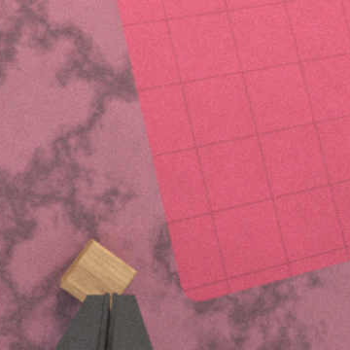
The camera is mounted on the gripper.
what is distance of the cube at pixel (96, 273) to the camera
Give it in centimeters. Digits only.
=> 20.1
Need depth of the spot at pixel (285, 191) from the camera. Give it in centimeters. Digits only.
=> 25.7
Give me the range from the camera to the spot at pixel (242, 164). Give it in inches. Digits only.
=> 9.9
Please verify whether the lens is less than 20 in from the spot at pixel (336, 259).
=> Yep.
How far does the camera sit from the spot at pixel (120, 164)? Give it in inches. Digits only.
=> 9.2
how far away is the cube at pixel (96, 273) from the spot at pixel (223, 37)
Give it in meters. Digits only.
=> 0.152
